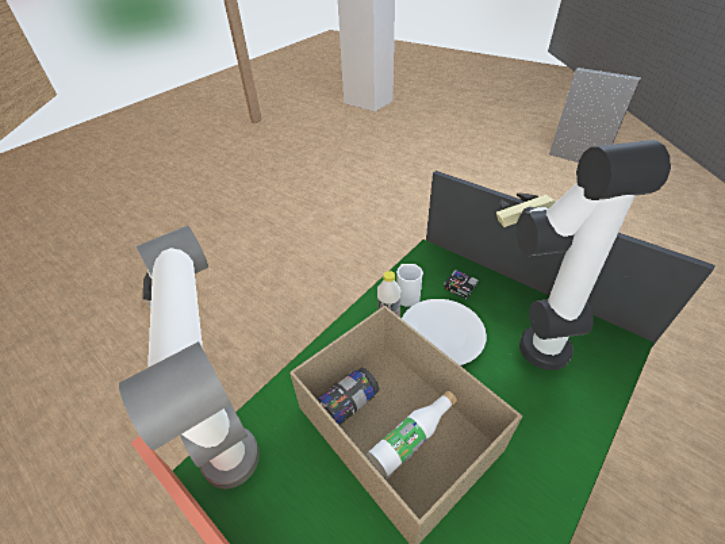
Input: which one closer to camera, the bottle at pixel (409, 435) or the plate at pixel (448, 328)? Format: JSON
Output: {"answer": "bottle"}
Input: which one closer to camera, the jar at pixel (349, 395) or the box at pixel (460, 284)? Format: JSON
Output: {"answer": "jar"}
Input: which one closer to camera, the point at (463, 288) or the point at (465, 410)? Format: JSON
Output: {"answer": "point at (465, 410)"}
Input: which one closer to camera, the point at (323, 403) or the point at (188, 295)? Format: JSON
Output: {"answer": "point at (188, 295)"}
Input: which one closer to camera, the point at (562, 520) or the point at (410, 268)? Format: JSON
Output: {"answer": "point at (562, 520)"}
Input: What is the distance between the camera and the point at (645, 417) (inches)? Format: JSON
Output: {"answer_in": 66.1}
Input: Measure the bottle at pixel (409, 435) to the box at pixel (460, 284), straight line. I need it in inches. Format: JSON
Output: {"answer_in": 22.6}
